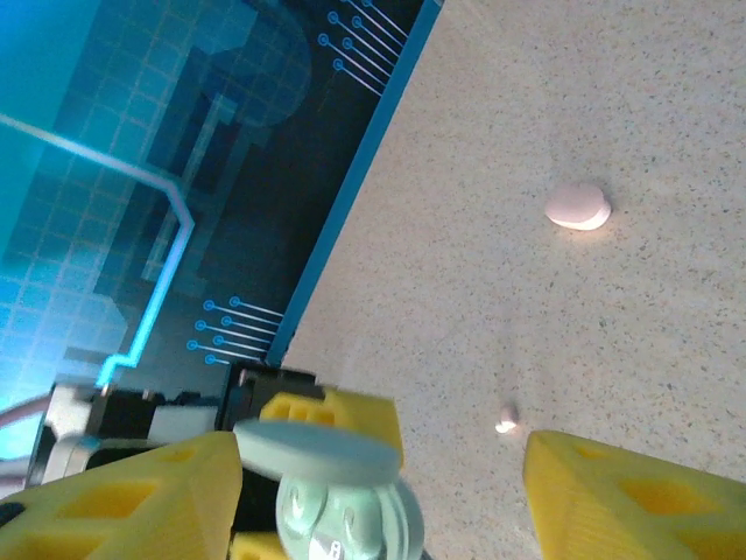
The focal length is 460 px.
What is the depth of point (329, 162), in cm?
79.3
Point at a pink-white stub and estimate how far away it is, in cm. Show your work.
Pixel: (576, 204)
Opposite edges: (546, 207), (610, 207)
Span in pixels = 610 - 546 = 64 px
Actual span: about 5.7 cm
Distance from the camera = focal length * actual span / span in pixels = 460 * 5.7 / 64 = 41.0 cm
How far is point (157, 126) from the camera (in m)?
0.638
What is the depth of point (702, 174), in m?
0.371
